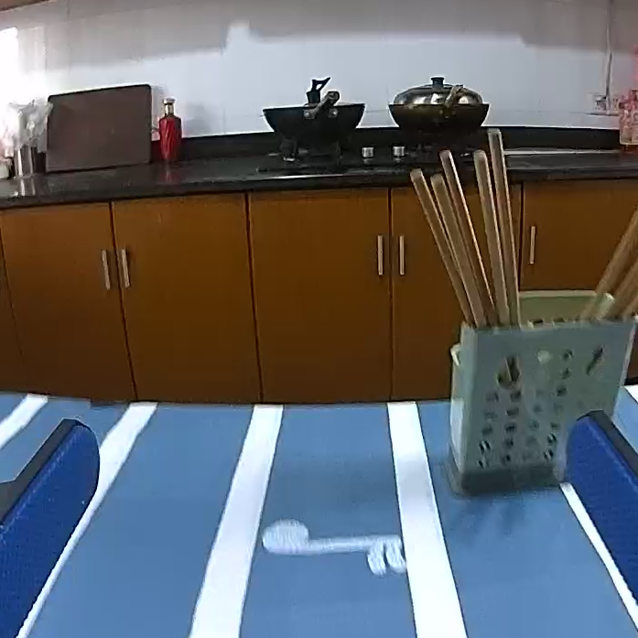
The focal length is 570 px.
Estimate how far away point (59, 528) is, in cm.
9.0
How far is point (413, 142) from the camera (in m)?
1.800
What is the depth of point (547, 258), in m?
1.559
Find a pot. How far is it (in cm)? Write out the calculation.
Pixel: (438, 107)
Endpoints: (390, 105), (487, 105)
Size in pixels = 487 - 390 = 97 px
Physical size: about 30.1 cm
Depth = focal length * physical size / size in pixels = 570 * 30.1 / 97 = 176.9 cm
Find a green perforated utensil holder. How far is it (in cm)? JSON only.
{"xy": [520, 383], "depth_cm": 37.6}
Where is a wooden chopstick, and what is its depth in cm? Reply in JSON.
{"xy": [434, 222], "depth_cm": 33.2}
